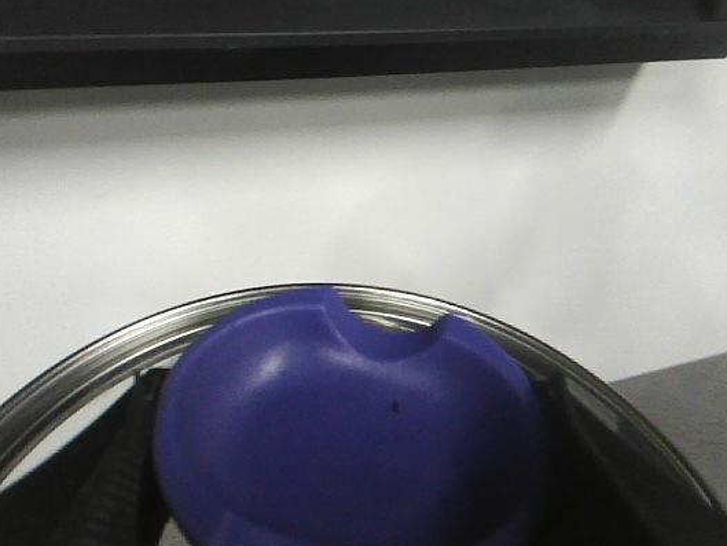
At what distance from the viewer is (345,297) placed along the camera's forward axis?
19.4 cm

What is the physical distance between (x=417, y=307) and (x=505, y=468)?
9.1 centimetres

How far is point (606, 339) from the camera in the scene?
59.6cm

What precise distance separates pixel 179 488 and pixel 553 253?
0.465 m

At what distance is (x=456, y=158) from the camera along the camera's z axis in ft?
1.484

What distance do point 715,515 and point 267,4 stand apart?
0.933ft

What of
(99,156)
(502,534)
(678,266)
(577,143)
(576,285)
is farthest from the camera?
(678,266)

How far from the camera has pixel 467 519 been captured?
104mm

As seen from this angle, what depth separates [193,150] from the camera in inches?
14.91

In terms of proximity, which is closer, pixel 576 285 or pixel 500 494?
pixel 500 494

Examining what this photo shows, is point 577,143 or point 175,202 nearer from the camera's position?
point 175,202

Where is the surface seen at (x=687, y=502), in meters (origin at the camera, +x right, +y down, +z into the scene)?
(0.036, 0.026, 0.079)

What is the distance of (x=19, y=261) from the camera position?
36.8cm

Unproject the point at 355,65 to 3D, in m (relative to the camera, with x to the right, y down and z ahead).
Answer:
(-0.004, -0.102, 0.327)

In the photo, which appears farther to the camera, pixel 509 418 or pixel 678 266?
pixel 678 266

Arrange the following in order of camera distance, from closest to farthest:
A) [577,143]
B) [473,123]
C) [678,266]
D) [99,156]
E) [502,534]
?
[502,534] → [99,156] → [473,123] → [577,143] → [678,266]

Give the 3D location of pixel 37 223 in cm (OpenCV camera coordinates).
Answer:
(-17.5, -2.7, 36.3)

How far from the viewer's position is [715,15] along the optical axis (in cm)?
39.8

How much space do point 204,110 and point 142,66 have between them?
0.086m

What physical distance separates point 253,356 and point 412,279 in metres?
0.367

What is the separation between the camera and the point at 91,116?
1.147ft

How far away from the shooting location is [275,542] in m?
0.095

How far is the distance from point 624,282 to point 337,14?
367 millimetres
